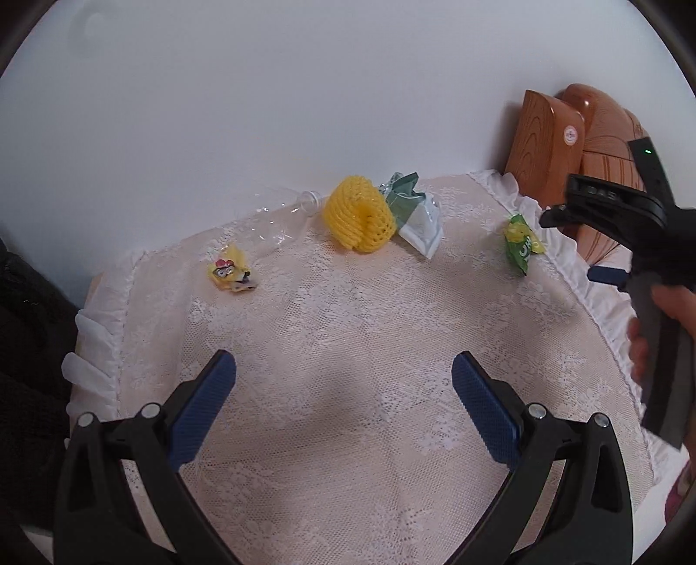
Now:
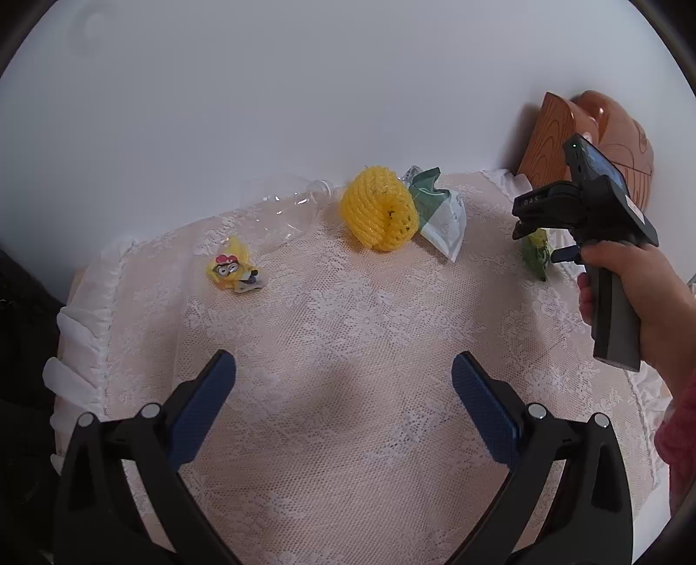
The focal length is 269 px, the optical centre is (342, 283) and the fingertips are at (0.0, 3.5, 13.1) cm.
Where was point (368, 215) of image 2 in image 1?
[346, 220]
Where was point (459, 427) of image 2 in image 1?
[430, 411]
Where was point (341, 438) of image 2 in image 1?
[319, 416]
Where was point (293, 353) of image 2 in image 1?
[280, 342]
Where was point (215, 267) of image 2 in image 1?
[215, 270]
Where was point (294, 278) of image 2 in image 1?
[284, 278]
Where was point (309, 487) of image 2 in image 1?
[290, 460]
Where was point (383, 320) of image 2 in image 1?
[360, 313]
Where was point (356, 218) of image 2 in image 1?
[337, 223]
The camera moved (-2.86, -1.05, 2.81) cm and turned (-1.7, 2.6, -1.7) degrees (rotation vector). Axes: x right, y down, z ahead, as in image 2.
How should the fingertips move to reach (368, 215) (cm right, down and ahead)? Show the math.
Match in image 1: (346, 220)
Lens distortion: small
Corrected for the turn = (346, 220) rotated by (1.7, -2.6, 1.7) degrees = (336, 211)
Shift in x = 336 − 368 = -32 px
Pixels from centre = 336 − 342 = -6 px
Depth = (focal length × move right − pixels from centre × move ahead) / shift = (269 × (-2.86) − (-6) × 2.81) / (-32) = (-769.34 − (-16.86)) / (-32) = -752.48 / (-32) = 23.5 cm
Right of the camera ≈ 2.3 cm
Down from the camera ≈ -6.1 cm
Offset = (right, down, depth) − fingertips = (2.3, -6.1, 23.5) − (0.0, 3.5, 13.1) = (2.3, -9.6, 10.4) cm
Between the fingers? no
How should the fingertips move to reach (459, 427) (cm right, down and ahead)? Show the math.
Match in image 1: (430, 411)
Lens distortion: too large to triangulate
Depth by eye ≈ 16.5 cm
Right of the camera ≈ 8.7 cm
Down from the camera ≈ 10.8 cm
Offset = (right, down, depth) − fingertips = (8.7, 10.8, 16.5) − (0.0, 3.5, 13.1) = (8.7, 7.3, 3.4) cm
Between the fingers? no
